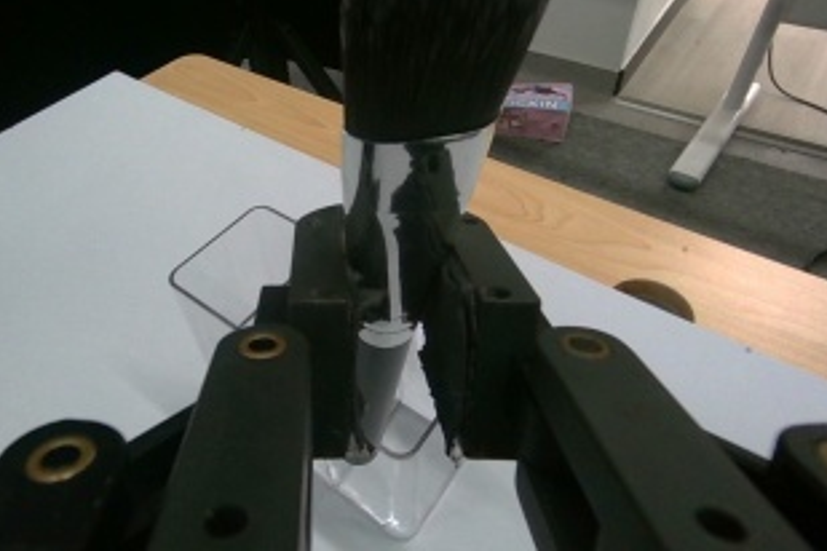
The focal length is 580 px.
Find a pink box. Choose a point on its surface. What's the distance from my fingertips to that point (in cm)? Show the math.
Where the fingertips would meet: at (376, 263), depth ≈ 11.2 cm
Pink box: at (536, 113), depth ≈ 142.2 cm
Ahead = object depth - fingertip depth = 142.2 - 11.2 = 131.0 cm
Right of the fingertips ≈ 49.6 cm
Down from the fingertips ≈ -28.9 cm
Distance = √(ahead² + right² + down²) = √(131.0² + 49.6² + (-28.9)²) = 143.0 cm
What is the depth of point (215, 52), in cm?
156.1
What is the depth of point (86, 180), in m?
0.48
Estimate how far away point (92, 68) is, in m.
1.30
